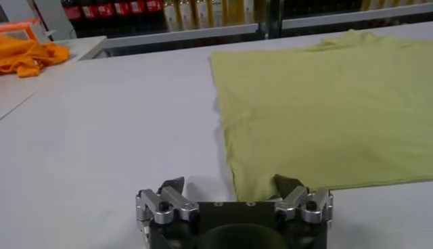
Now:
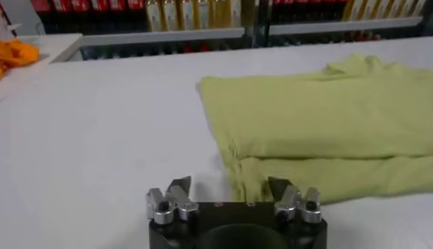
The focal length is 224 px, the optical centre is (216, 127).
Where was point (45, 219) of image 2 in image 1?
[66, 173]
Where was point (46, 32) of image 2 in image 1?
[77, 37]
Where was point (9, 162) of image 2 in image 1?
[42, 134]
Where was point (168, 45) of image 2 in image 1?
[185, 43]
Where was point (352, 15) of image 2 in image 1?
[373, 3]
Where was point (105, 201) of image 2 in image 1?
[111, 161]
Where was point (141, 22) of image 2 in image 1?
[160, 23]
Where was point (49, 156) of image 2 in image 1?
[72, 130]
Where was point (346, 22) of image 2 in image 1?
[365, 11]
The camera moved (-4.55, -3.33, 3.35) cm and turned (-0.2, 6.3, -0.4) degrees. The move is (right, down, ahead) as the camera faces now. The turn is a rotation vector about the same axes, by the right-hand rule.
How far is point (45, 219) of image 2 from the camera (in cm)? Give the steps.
Same point in image 1: (66, 173)
Lens distortion: small
Without the rotation = (66, 173) rotated by (0.2, -6.3, 0.4) degrees = (27, 175)
Parallax in y = 175 - 219 = -44 px
Pixels from centre = 175 - 127 = 48 px
Depth = (focal length * move down - pixels from centre * move ahead) / parallax = (224 * (-3.33) - 48 * 3.35) / (-44) = (-745.92 - 160.8) / (-44) = -906.72 / (-44) = 20.6 cm
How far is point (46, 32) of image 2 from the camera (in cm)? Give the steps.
Same point in image 1: (77, 37)
Lens distortion: small
Without the rotation = (77, 37) rotated by (0.2, -6.3, 0.4) degrees = (41, 28)
Parallax in x = 41 - 46 = -5 px, too small to triangulate
Estimated depth ≈ 90.0 cm
